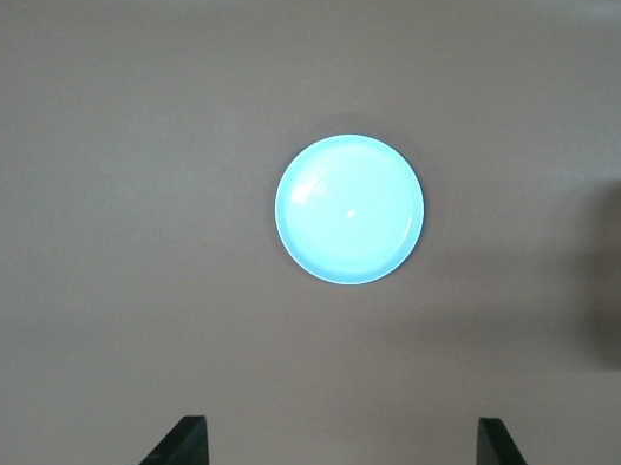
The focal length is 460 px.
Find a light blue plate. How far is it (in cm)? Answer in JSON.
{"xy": [350, 207], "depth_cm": 58.2}
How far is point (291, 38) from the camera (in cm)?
56.4
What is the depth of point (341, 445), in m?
0.628
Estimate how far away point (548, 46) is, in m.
0.568
